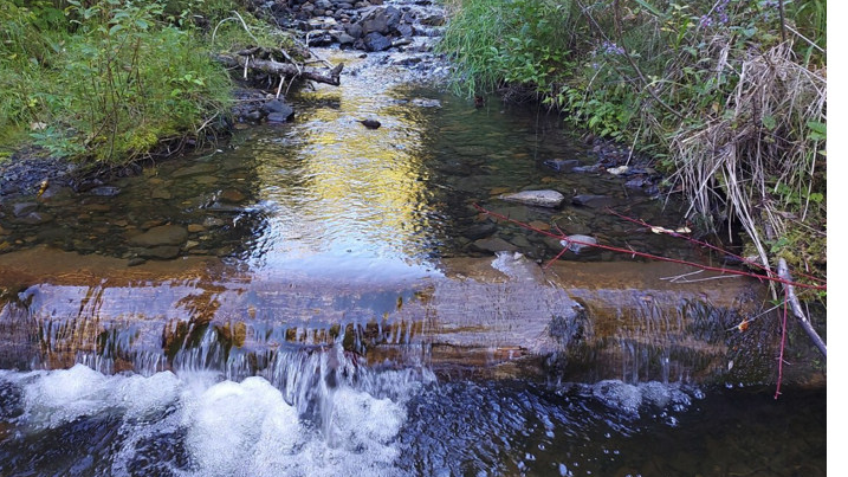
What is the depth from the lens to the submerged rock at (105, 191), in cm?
370.7
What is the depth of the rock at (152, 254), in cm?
296.5
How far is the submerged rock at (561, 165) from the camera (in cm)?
409.4
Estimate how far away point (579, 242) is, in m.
2.963
